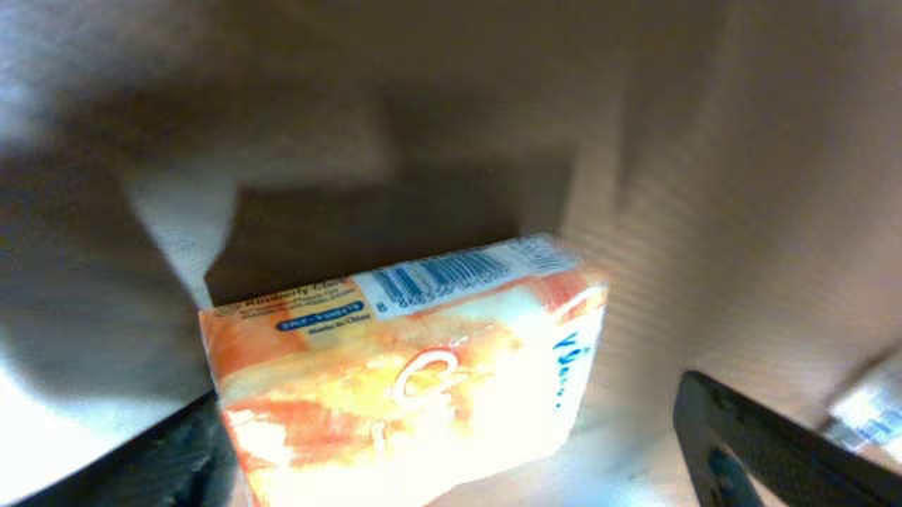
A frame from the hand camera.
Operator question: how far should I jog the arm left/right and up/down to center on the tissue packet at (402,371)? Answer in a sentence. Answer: For a straight-on approach to the tissue packet at (402,371), shift the end effector 0.7 centimeters to the left and 2.0 centimeters up.
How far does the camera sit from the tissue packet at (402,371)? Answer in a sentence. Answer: The depth at the tissue packet at (402,371) is 7.7 centimeters.
